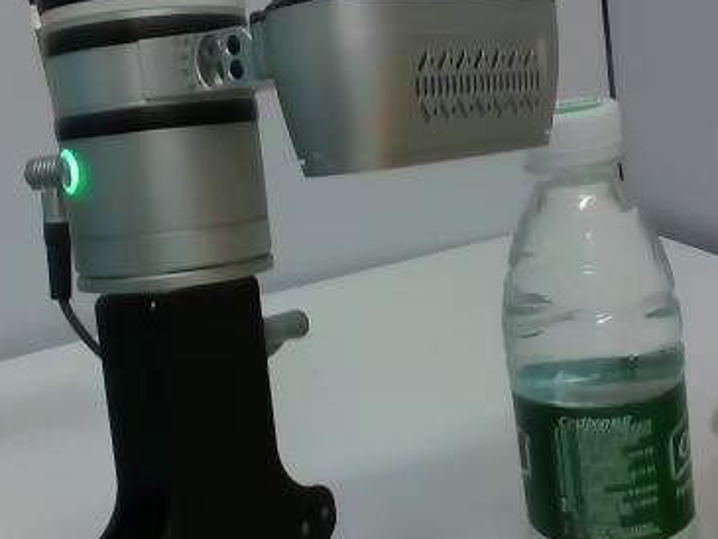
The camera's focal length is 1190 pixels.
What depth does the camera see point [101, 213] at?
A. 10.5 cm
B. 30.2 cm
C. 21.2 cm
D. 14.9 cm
B
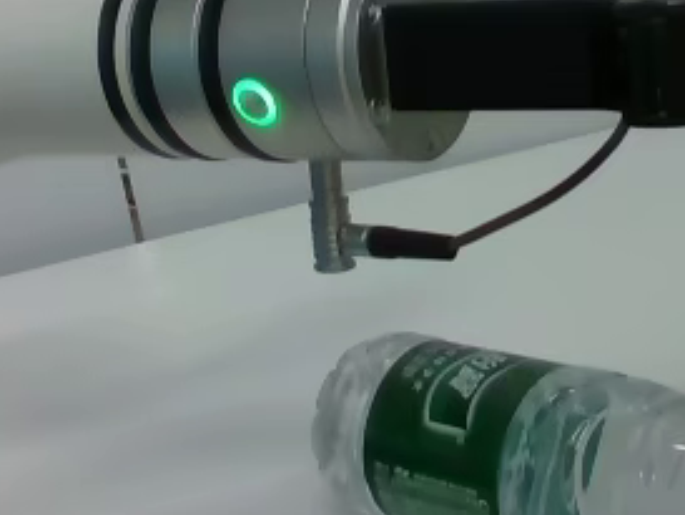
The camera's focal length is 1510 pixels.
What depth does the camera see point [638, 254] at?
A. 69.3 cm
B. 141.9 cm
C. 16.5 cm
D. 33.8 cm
A
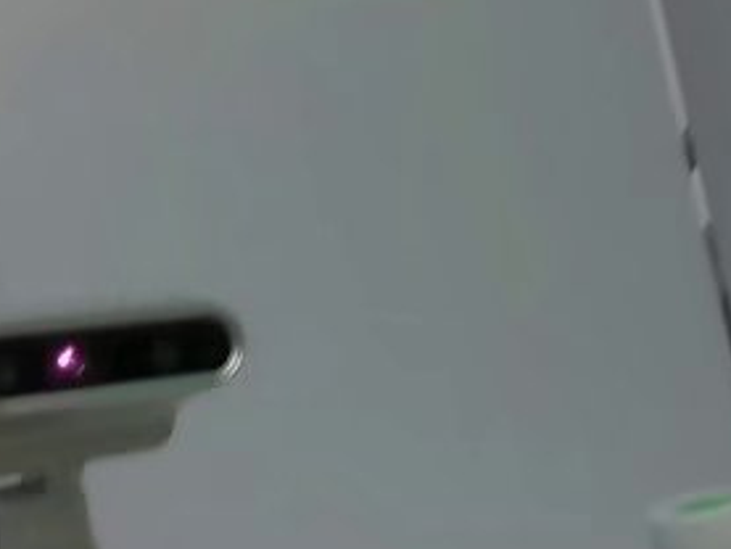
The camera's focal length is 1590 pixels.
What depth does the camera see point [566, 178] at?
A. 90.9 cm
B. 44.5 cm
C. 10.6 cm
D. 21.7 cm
A
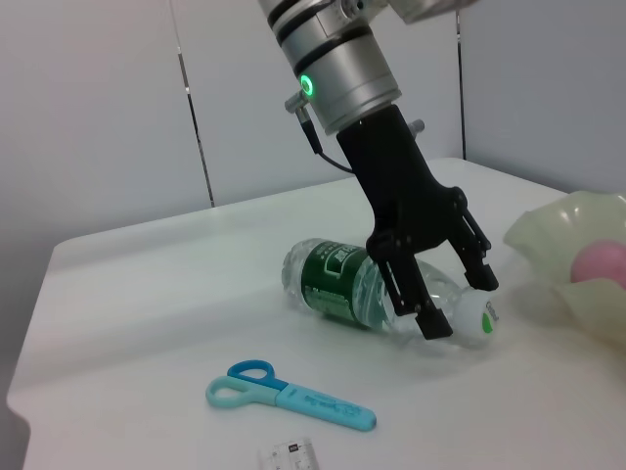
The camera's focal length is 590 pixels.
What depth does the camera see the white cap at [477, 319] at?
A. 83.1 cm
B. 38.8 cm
B
